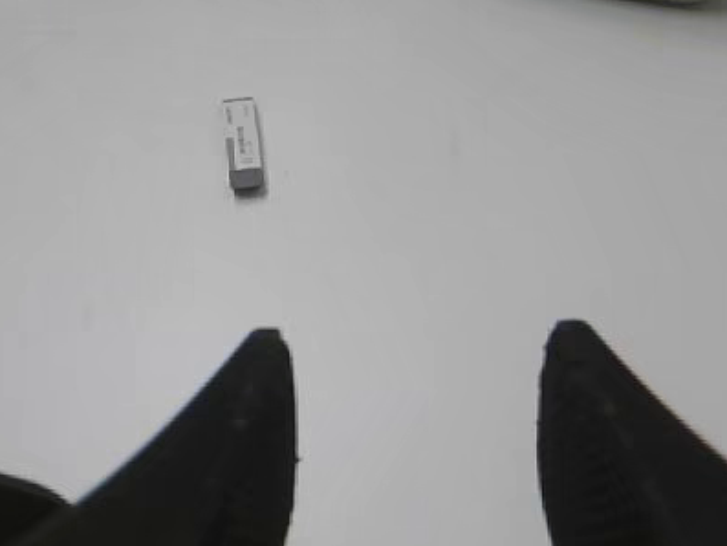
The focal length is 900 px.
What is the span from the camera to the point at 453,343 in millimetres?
371

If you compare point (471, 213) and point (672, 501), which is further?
point (471, 213)

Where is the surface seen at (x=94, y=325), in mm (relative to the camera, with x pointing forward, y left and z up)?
(380, 109, -21)

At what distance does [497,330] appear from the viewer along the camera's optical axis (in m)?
0.374

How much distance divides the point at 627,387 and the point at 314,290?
292mm

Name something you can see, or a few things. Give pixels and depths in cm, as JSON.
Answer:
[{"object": "eraser", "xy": [242, 145], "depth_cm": 41.6}]

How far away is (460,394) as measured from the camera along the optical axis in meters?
0.359

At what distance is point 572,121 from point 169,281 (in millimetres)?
207

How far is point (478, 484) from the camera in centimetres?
33.9

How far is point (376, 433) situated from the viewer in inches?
13.82

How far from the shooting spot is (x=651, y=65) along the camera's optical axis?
0.460m

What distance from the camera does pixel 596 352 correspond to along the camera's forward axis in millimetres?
107

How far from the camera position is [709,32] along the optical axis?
47.4 centimetres

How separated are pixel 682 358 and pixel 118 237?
24.7 cm

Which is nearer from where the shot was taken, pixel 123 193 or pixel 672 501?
pixel 672 501

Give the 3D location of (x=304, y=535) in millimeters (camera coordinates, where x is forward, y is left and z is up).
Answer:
(331, 20, -93)

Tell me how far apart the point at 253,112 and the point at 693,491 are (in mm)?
371

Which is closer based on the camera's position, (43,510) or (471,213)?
(43,510)
